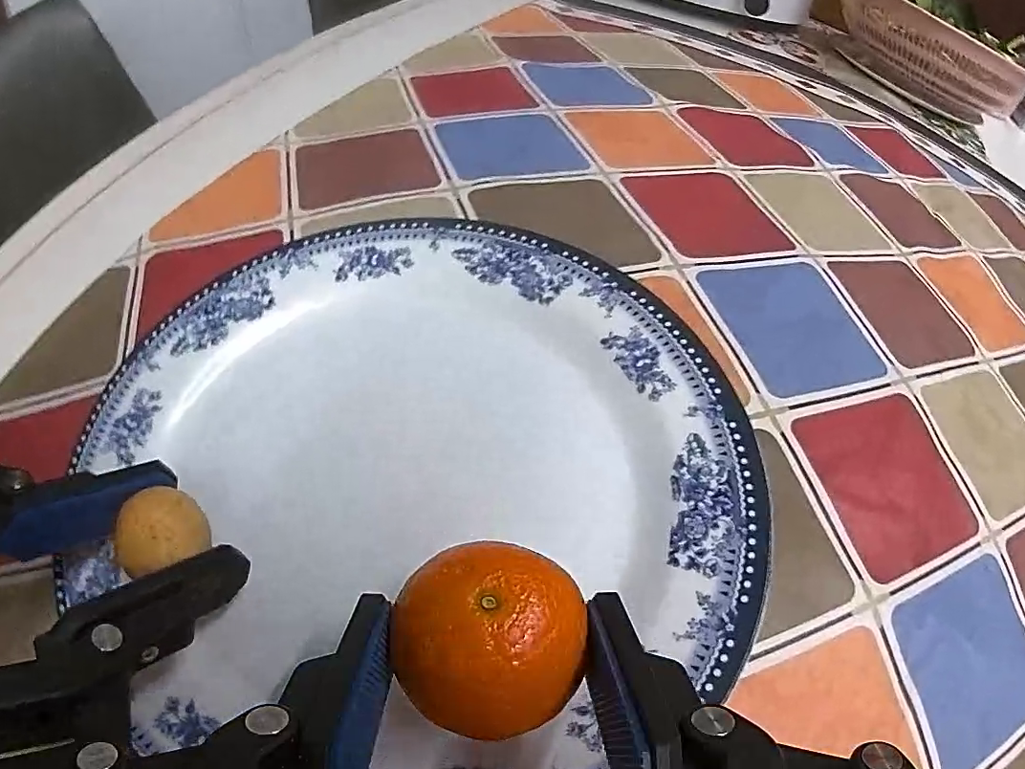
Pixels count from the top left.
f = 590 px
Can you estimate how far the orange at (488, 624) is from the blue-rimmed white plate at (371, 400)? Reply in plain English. distance from the blue-rimmed white plate at (371, 400) to the orange at (488, 624) is roughly 0.102 meters
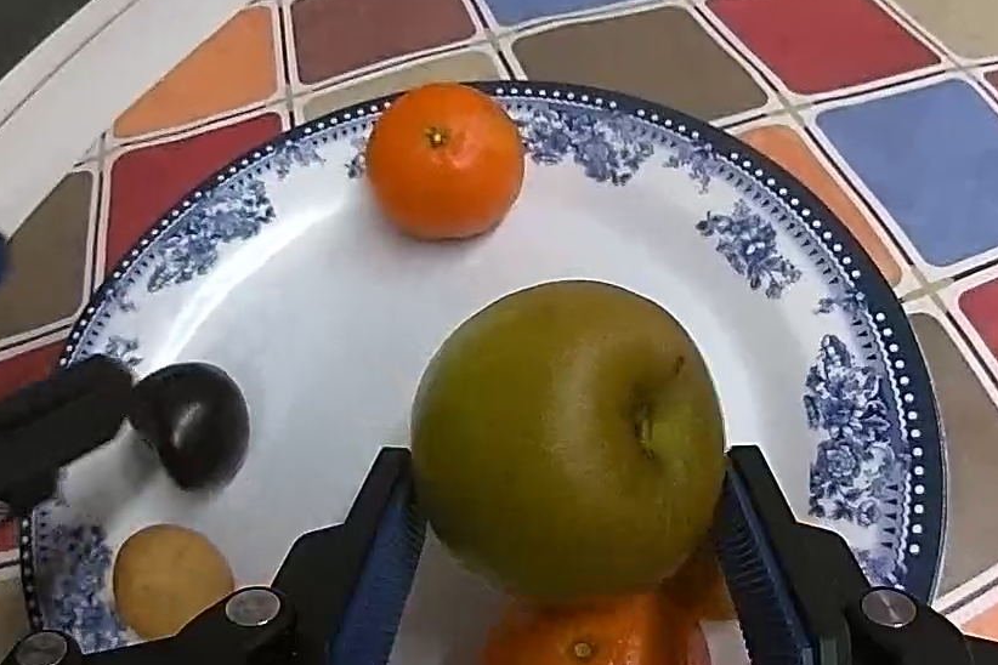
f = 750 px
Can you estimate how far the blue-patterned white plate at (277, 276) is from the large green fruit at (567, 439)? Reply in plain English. distance from the large green fruit at (567, 439) to the blue-patterned white plate at (277, 276) is roughly 0.130 meters
